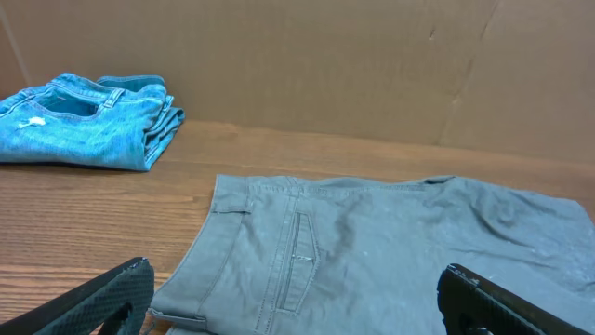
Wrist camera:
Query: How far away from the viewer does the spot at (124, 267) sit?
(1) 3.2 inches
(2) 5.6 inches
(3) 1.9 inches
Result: (1)
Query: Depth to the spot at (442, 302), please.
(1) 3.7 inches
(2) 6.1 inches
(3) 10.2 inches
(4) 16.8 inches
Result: (1)
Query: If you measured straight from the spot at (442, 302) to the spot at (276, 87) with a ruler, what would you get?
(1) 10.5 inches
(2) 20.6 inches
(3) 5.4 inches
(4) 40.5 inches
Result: (2)
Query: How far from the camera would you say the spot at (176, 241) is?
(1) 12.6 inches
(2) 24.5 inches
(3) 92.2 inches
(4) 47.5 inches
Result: (1)
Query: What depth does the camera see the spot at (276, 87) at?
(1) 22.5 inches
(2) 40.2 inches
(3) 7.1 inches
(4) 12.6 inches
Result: (1)
